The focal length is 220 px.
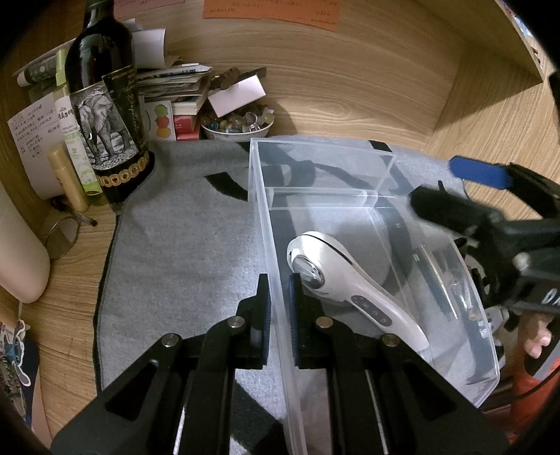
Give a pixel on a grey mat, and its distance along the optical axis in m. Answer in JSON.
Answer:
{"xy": [182, 252], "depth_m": 0.182}

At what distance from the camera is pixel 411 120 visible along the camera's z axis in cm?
37.7

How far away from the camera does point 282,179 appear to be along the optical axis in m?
0.215

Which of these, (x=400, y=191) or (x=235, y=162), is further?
(x=235, y=162)

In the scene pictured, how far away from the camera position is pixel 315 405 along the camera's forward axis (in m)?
0.116

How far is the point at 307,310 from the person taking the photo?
8.6 centimetres

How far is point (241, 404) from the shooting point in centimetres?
11.2

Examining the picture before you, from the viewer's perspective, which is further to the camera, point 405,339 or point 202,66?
point 202,66

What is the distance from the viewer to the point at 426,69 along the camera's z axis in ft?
0.899

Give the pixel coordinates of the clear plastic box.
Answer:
(354, 165)

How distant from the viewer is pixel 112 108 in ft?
0.389

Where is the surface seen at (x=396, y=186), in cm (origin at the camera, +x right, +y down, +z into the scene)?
(12.9, -4.5, 21.1)

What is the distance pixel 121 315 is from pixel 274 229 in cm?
16.8

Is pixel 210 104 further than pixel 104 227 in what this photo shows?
Yes

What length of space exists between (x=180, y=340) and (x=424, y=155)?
49.3cm

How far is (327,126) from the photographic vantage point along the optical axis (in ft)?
1.234

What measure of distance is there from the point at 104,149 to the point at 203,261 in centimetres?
14.3

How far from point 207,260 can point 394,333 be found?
17.2cm

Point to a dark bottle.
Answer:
(105, 105)

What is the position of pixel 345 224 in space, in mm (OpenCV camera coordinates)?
(74, -2, 232)
